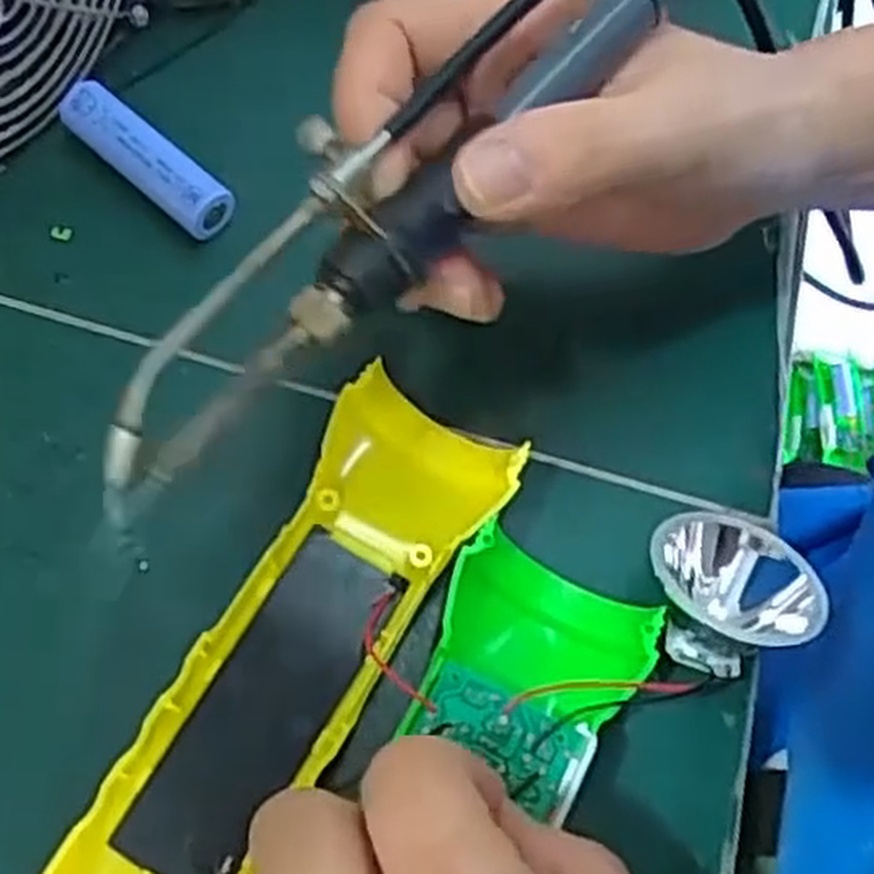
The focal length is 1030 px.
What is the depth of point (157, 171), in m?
0.325
